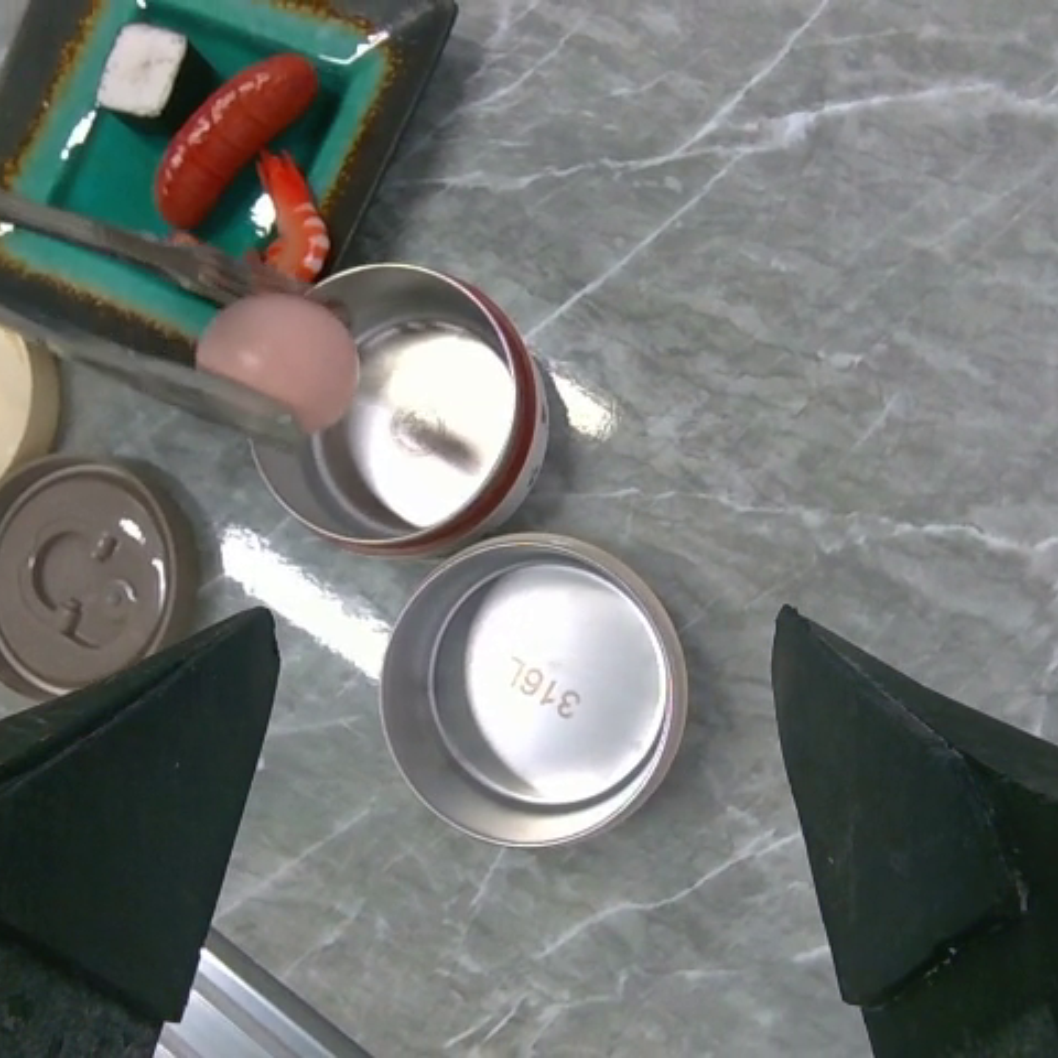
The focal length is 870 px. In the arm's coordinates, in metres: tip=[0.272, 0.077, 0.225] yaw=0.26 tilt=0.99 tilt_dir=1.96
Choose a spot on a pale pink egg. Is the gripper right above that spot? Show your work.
Pale pink egg: at (274, 360)
Spot straight below the gripper: (642, 621)
Gap right in the image ≈ -0.100 m
Gap up in the image ≈ 0.080 m
Image right, in the arm's axes = (cos(yaw), sin(yaw)) = (cos(0.26), sin(0.26)) = (0.966, 0.257)
Image up, in the arm's axes = (-sin(yaw), cos(yaw)) = (-0.257, 0.966)
Move = gap right × image right + gap up × image up = -0.100 × (0.966, 0.257) + 0.080 × (-0.257, 0.966) = (-0.117, 0.052) m
Goal = tip + move = (0.272, 0.077) + (-0.117, 0.052) = (0.155, 0.129) m
Distance to move = √((-0.117)² + 0.052²) = 0.128 m
Lined up (within 0.02 m)? 0.128 ≥ 0.02, so no
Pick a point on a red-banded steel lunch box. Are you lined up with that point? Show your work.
Red-banded steel lunch box: at (413, 406)
Spot straight below the gripper: (642, 621)
Gap right in the image ≈ -0.099 m
Gap up in the image ≈ 0.094 m
Image right, in the arm's axes = (cos(yaw), sin(yaw)) = (cos(0.26), sin(0.26)) = (0.966, 0.257)
Image up, in the arm's axes = (-sin(yaw), cos(yaw)) = (-0.257, 0.966)
Move = gap right × image right + gap up × image up = -0.099 × (0.966, 0.257) + 0.094 × (-0.257, 0.966) = (-0.120, 0.065) m
Goal = tip + move = (0.272, 0.077) + (-0.120, 0.065) = (0.152, 0.142) m
Distance to move = √((-0.120)² + 0.065²) = 0.136 m
Lined up (within 0.02 m)? 0.136 ≥ 0.02, so no
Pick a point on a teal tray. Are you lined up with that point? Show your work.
Teal tray: at (82, 166)
Spot straight below the gripper: (642, 621)
Gap right in the image ≈ -0.270 m
Gap up in the image ≈ 0.219 m
Image right, in the arm's axes = (cos(yaw), sin(yaw)) = (cos(0.26), sin(0.26)) = (0.966, 0.257)
Image up, in the arm's axes = (-sin(yaw), cos(yaw)) = (-0.257, 0.966)
Move = gap right × image right + gap up × image up = -0.270 × (0.966, 0.257) + 0.219 × (-0.257, 0.966) = (-0.317, 0.142) m
Goal = tip + move = (0.272, 0.077) + (-0.317, 0.142) = (-0.045, 0.219) m
Distance to move = √((-0.317)² + 0.142²) = 0.347 m
Lined up (within 0.02 m)? 0.347 ≥ 0.02, so no
